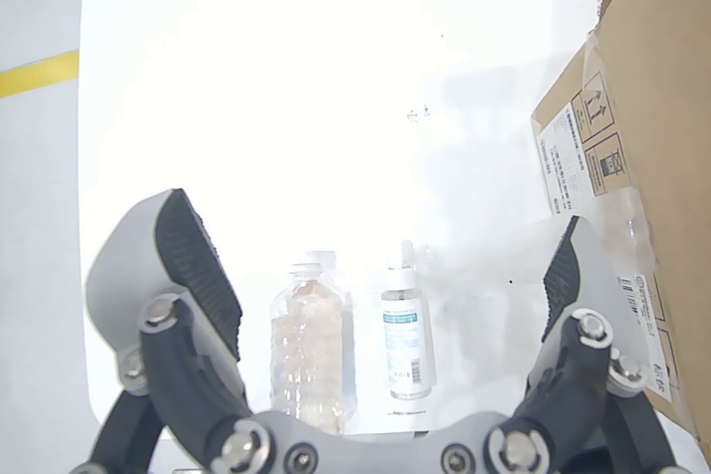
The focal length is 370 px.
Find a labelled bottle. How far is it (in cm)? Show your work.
Position in the image: (305, 367)
Edges: (272, 348), (341, 348)
Size in the image = 341 - 272 = 69 px
True size ≈ 6.9 cm
Depth = focal length · true size / size in the image = 370 · 6.9 / 69 = 37.0 cm
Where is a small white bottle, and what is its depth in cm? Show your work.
Position in the image: (404, 304)
Edges: (401, 247), (413, 399)
Size in the image = √((413 - 401)² + (399 - 247)²) = 152 px
True size ≈ 13.4 cm
Depth = focal length · true size / size in the image = 370 · 13.4 / 152 = 32.6 cm
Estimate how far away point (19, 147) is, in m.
1.154
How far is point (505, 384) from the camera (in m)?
0.348
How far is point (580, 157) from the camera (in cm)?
24.1
